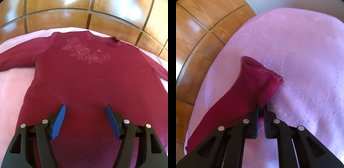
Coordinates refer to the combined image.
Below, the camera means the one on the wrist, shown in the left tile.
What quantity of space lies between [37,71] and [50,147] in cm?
12.8

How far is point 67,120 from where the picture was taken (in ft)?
0.322

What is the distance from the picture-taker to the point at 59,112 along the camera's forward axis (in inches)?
3.43

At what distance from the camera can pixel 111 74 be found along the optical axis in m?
0.154

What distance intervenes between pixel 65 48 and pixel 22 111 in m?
0.163

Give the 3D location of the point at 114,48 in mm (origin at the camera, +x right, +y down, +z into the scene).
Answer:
(97, -116, 227)

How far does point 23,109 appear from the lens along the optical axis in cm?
9.1

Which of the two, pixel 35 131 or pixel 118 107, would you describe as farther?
pixel 118 107

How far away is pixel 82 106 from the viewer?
0.113 m

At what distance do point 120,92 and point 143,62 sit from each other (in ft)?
0.639

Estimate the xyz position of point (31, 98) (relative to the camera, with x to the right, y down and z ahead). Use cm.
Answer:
(-8.1, 2.1, 10.4)

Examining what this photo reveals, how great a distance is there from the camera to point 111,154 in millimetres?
74

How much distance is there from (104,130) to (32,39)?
1.039 ft

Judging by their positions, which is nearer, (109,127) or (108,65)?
(109,127)

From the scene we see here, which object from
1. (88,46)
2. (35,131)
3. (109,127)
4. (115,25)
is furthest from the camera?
(115,25)

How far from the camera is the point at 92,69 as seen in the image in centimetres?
15.3

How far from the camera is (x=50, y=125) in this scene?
66 mm
